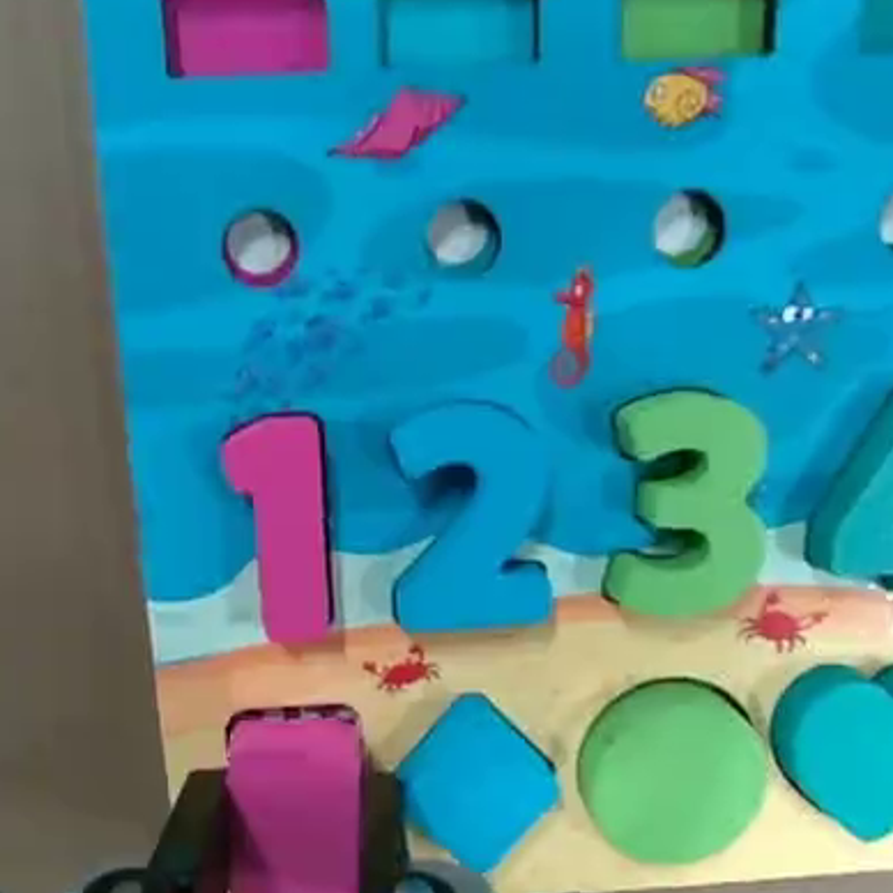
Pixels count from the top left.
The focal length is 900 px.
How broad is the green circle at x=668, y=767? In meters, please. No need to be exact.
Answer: About 0.04 m.
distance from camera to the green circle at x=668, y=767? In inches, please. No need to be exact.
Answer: About 7 in.
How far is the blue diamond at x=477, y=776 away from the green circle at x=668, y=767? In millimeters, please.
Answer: About 36 mm.
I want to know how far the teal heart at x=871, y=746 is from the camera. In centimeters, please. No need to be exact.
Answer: About 17 cm.
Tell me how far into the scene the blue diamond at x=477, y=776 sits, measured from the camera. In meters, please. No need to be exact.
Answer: About 0.16 m.
